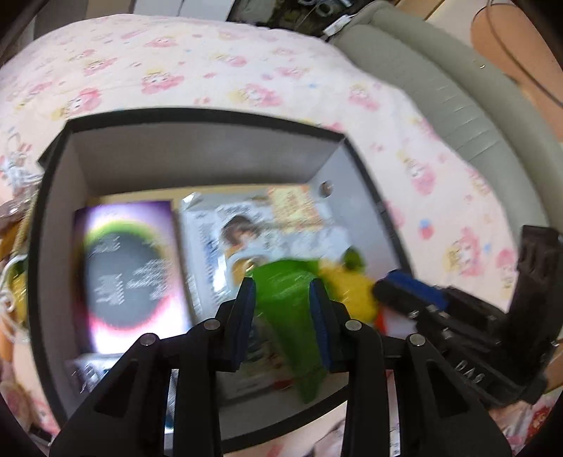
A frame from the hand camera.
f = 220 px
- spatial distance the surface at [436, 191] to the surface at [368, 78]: 15.0 inches
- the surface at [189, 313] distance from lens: 5.8 inches
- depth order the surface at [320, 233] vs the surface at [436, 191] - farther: the surface at [436, 191]
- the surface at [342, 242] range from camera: 9.1 inches
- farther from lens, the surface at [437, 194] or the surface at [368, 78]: the surface at [368, 78]
